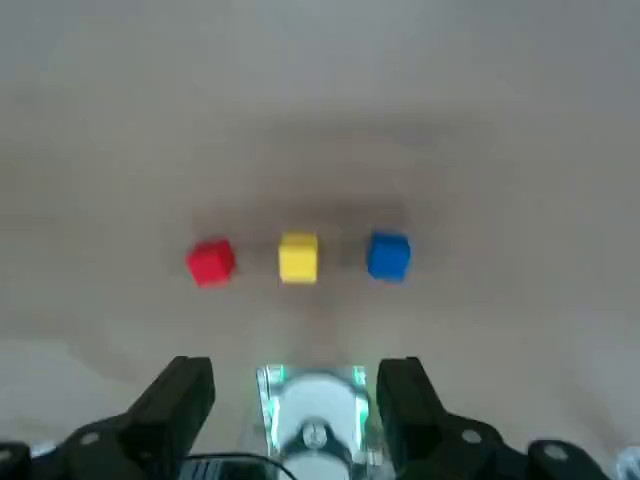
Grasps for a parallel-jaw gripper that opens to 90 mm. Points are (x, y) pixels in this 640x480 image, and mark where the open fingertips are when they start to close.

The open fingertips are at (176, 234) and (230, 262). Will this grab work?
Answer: No

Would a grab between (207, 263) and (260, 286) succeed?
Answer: No

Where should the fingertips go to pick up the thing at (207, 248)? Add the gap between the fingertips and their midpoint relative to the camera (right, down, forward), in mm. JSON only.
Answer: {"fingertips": [[199, 234], [225, 284]], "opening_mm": 89, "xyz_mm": [-162, 24, 566]}

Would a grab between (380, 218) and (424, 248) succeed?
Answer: No

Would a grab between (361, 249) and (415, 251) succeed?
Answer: Yes

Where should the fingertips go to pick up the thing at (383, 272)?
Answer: [[361, 253], [412, 256]]

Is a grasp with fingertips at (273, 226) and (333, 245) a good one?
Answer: No

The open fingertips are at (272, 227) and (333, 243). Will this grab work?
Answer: No

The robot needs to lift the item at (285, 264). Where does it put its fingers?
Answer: [[275, 256], [324, 257]]

